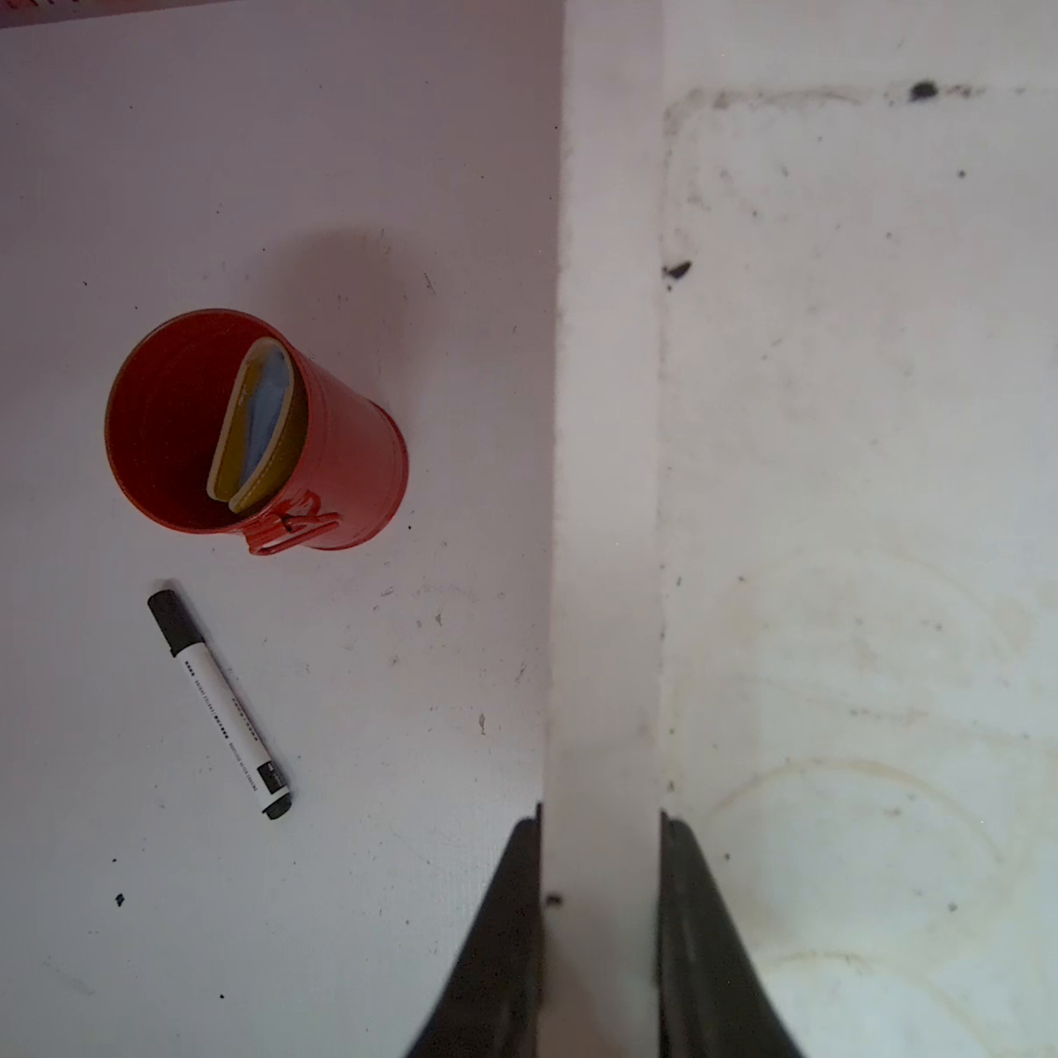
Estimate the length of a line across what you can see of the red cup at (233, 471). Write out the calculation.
True size ≈ 8.9 cm
Edge pixels: (189, 532), (314, 363)
Apparent size = sqrt((314 - 189)^2 + (532 - 363)^2) = 210 px
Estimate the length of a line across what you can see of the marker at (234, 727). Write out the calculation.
True size ≈ 14.8 cm
Edge pixels: (157, 592), (283, 813)
Apparent size = sqrt((283 - 157)^2 + (813 - 592)^2) = 254 px
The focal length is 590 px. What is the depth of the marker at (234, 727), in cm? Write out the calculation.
Distance = focal length * true size / apparent size = 590 * 14.8 / 254 = 34.4 cm
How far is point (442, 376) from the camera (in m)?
0.371
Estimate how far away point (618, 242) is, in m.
0.079
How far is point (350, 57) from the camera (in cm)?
39.9
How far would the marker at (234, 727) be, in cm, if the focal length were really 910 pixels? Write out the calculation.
Distance = focal length * true size / apparent size = 910 * 14.8 / 254 = 53.0 cm
